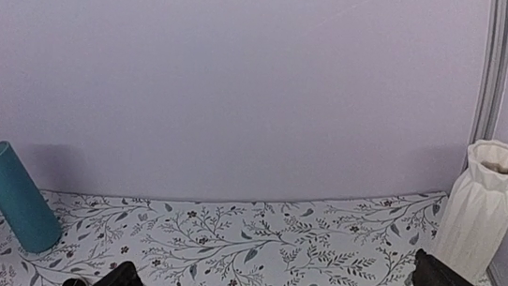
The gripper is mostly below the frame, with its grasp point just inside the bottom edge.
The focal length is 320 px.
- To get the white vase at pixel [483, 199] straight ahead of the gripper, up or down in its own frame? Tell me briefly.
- Move down.
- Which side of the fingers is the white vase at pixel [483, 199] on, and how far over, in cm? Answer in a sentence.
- I need to move sideways to line up with the white vase at pixel [483, 199], and the move is 20.7 cm right.
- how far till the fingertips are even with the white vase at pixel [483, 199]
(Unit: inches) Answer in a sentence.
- The remaining forward travel before the fingers are even with the white vase at pixel [483, 199] is 5.5 in.
